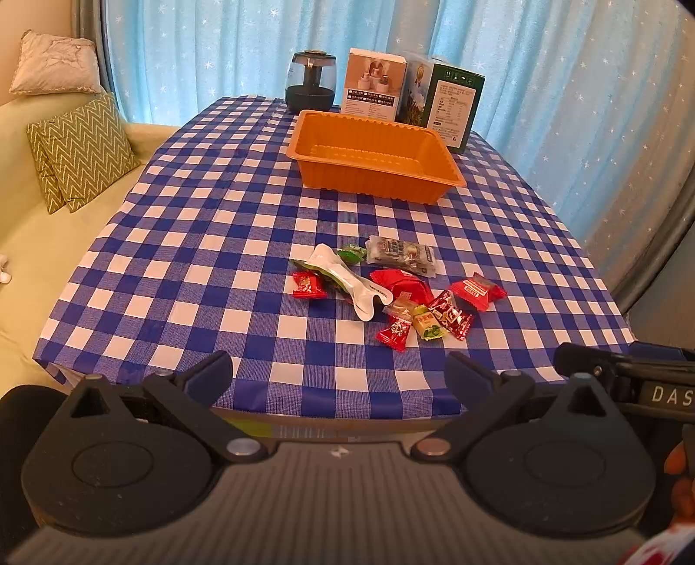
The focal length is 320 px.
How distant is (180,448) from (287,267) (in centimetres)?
32.0

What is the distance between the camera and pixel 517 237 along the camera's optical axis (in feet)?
1.606

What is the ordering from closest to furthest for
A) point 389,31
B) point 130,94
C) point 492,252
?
point 492,252 < point 389,31 < point 130,94

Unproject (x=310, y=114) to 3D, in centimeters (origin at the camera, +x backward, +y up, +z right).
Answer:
(-56.5, 30.5, -5.4)

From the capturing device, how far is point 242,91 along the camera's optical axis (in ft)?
3.406

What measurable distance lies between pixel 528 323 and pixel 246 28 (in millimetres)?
1178

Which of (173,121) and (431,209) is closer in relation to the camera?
(431,209)

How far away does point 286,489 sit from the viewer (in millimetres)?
48

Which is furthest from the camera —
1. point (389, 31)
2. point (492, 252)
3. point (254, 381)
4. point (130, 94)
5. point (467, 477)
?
point (130, 94)

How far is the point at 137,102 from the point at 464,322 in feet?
5.146

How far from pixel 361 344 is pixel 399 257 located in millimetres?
124

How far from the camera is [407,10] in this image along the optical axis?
665mm

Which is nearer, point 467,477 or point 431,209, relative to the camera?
point 467,477

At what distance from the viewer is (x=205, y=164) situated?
20.16 inches

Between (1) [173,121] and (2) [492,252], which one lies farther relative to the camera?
(1) [173,121]

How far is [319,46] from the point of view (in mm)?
855

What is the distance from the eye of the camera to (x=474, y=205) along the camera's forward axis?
1.768 ft

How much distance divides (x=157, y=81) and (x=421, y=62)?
1110 mm

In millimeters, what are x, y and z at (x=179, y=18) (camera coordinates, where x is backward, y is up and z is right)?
(-842, 994, -619)

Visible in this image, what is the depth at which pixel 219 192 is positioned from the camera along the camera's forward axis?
459 millimetres

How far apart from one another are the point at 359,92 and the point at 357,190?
34.9 cm

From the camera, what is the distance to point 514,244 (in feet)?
1.551

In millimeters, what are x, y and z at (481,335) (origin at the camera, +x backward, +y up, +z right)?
(-334, -68, 159)
